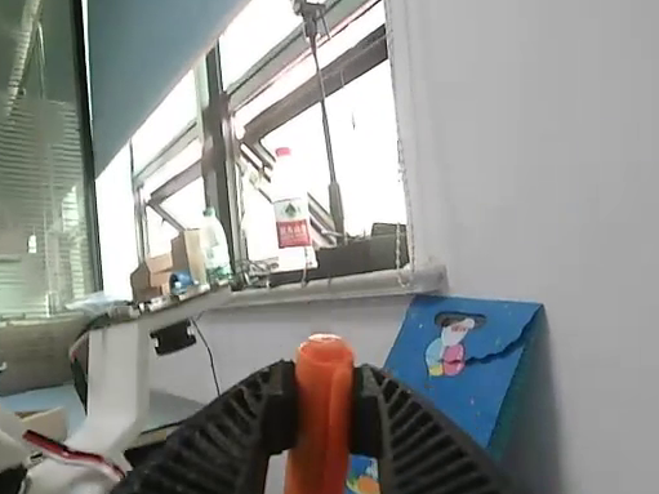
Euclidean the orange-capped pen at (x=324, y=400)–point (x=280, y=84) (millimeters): 1104
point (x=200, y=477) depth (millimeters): 91
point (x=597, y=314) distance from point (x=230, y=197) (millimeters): 1017
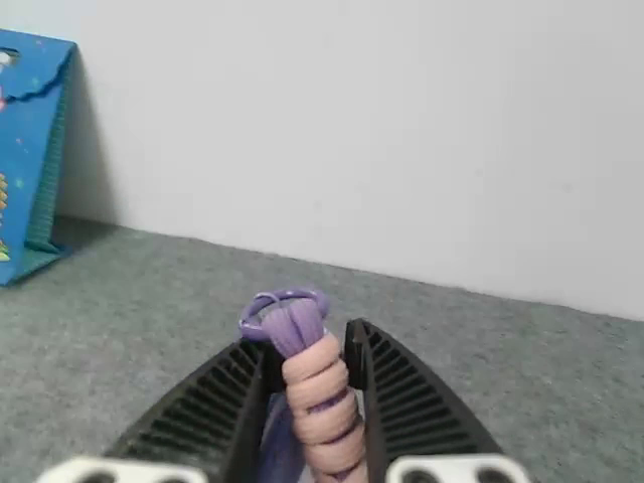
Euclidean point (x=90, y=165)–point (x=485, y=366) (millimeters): 478
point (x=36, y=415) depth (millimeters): 332
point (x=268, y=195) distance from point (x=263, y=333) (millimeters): 404
